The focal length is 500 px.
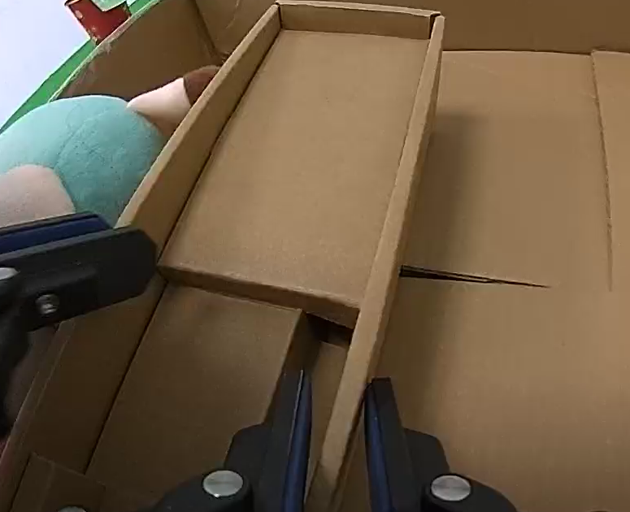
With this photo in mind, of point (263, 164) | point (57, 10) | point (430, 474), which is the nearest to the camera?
point (430, 474)

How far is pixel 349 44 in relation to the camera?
198mm

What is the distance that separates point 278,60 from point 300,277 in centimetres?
10.6

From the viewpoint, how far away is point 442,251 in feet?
0.557

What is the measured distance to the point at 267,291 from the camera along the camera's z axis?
0.464ft

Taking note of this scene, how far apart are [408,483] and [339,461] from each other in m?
0.024

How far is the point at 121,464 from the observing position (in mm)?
124

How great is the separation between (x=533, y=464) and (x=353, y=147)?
113 millimetres

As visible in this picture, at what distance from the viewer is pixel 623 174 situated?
0.537 feet

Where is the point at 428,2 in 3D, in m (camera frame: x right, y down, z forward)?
(0.059, -0.132, 0.232)

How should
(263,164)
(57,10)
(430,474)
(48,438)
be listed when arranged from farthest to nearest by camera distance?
(57,10) > (263,164) > (48,438) > (430,474)

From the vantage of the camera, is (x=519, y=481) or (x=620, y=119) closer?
(x=519, y=481)

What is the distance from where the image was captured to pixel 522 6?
0.696 feet

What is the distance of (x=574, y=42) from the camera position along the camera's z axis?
214 mm

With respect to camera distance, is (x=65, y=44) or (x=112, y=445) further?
(x=65, y=44)

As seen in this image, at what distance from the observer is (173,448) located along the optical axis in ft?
0.415

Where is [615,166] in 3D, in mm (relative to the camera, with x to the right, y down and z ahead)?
(117, -35, 167)

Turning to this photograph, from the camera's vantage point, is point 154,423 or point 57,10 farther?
point 57,10

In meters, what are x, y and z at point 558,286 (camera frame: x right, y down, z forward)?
(0.078, 0.010, 0.147)

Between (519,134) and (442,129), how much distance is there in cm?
3.5

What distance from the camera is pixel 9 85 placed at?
1.533 meters

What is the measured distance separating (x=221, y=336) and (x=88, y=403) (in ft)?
0.144

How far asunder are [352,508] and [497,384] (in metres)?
0.054
